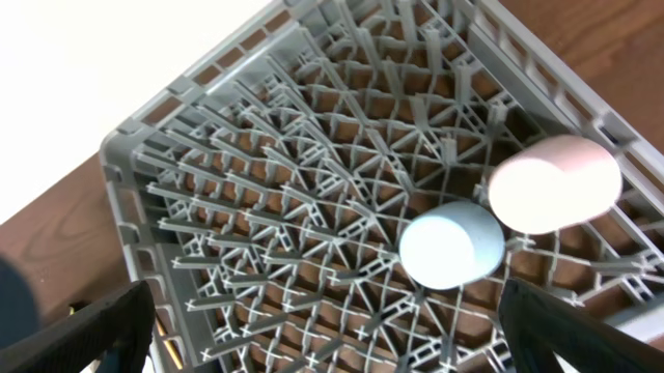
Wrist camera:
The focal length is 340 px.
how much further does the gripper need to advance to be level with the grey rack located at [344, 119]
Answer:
358 millimeters
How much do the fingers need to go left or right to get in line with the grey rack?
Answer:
Right 18 millimeters
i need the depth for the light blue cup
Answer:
248 millimeters
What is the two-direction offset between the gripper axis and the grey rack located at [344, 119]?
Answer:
Right 18 millimeters and down 33 millimeters
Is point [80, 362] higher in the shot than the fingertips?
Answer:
No
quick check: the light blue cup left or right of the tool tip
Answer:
Right
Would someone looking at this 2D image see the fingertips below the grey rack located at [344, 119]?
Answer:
Yes
